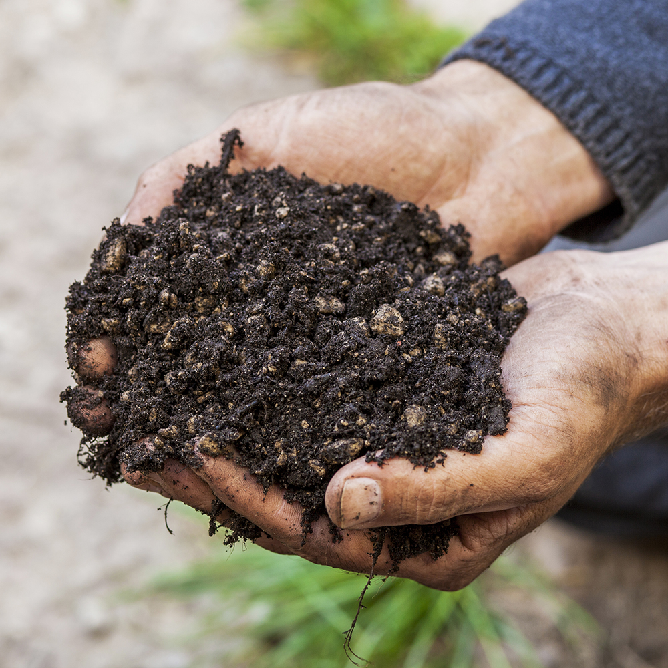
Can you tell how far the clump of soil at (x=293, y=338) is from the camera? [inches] ~10.8 in
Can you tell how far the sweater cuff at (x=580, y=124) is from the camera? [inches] ~13.9 in
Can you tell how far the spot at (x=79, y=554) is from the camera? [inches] ~17.1 in
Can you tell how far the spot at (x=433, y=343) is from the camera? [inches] ~10.8 in
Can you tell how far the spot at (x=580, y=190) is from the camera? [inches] ~14.3 in
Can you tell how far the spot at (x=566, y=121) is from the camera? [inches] ~13.9 in
